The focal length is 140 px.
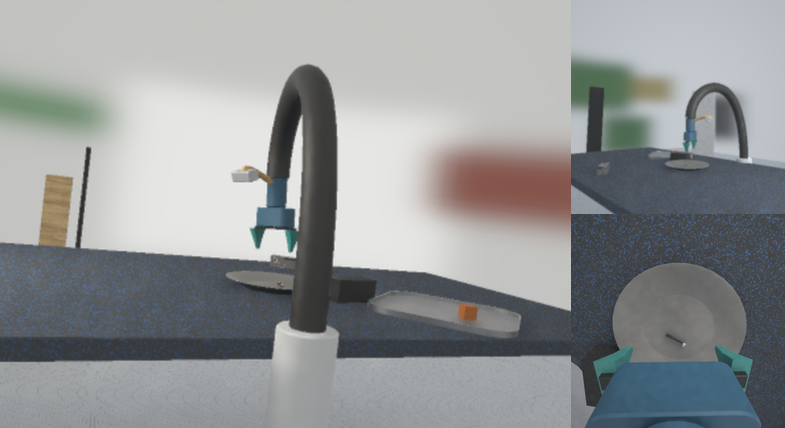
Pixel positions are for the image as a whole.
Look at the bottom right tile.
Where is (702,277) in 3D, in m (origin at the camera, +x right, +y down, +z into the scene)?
(0.035, -0.063, 0.202)

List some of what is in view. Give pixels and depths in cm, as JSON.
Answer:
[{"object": "plate", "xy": [678, 314], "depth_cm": 23.8}, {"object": "block", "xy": [591, 373], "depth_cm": 23.9}, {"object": "bolt", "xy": [676, 339], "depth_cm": 25.0}]

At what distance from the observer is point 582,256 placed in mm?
215

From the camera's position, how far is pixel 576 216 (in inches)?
7.70

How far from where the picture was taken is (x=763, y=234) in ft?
0.635

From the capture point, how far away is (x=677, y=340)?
0.823ft

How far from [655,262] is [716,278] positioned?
0.094 meters

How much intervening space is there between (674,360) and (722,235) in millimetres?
222

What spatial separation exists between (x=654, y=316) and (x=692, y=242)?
0.129 m

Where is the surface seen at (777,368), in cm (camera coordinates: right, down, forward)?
(19.4, 9.2, 27.5)

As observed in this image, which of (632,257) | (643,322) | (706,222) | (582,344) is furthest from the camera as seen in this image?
(582,344)

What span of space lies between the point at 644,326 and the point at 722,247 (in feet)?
0.578

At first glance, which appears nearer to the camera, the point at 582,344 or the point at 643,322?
the point at 643,322

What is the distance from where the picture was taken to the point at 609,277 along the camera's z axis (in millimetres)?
225

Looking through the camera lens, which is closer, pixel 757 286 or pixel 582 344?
pixel 757 286

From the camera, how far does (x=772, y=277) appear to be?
214 mm

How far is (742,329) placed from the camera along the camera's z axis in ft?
0.745

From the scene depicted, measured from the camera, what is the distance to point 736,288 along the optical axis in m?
0.222
